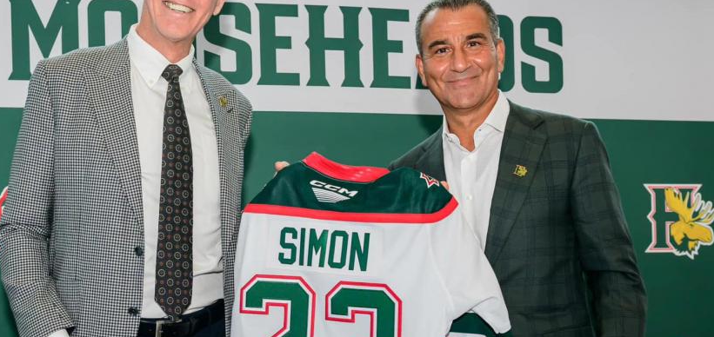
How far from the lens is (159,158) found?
1.79 m

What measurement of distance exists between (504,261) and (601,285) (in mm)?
242

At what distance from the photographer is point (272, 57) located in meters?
3.10

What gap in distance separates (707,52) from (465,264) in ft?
7.98

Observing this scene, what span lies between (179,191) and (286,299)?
1.18 ft

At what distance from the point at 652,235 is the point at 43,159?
2.74 meters

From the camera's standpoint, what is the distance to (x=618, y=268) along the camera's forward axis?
1.85 m

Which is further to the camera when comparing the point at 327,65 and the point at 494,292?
the point at 327,65

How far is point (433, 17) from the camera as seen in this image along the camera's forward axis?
6.71ft

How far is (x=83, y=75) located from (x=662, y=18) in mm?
2761

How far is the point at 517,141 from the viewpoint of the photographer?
6.49 feet

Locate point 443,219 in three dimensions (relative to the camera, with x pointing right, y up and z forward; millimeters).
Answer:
(197, -117, 1748)

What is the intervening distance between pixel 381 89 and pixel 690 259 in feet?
5.30

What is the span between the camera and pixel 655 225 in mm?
3469

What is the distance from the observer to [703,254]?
3505 mm

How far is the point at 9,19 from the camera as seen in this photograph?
2852 millimetres

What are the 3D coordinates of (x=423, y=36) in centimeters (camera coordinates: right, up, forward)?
(18, 36, 208)

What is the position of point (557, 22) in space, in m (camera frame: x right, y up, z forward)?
(0.90, 0.66, 3.44)

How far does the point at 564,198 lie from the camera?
75.2 inches

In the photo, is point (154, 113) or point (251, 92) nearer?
point (154, 113)
